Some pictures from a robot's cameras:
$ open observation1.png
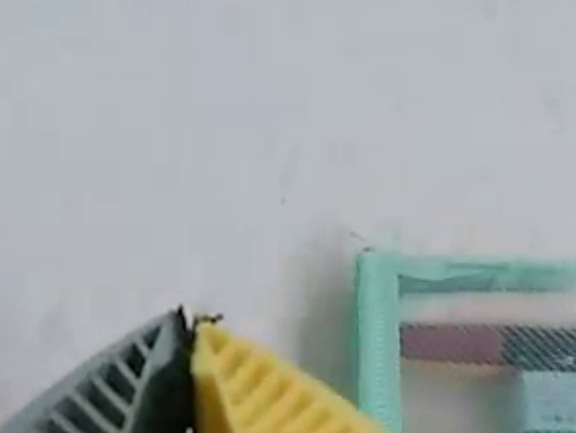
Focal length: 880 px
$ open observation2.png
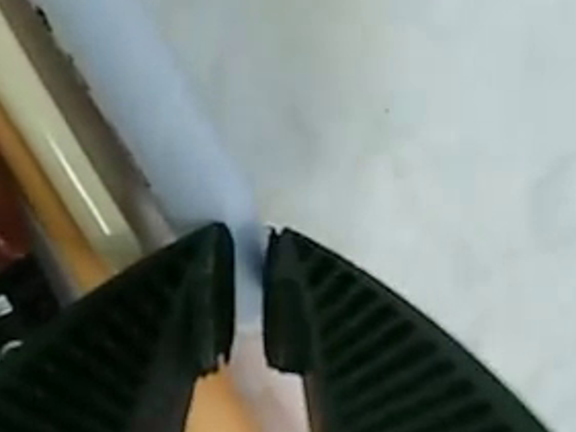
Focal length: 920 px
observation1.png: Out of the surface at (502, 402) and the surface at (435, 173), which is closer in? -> The surface at (502, 402)
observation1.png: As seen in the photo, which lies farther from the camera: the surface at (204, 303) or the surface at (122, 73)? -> The surface at (122, 73)
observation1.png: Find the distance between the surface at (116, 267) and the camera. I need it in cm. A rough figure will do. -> 26 cm
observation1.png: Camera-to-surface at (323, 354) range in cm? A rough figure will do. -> 25 cm
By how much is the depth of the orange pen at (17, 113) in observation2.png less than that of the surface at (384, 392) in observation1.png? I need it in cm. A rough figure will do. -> 11 cm
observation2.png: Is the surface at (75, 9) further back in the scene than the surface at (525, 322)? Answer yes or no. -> No
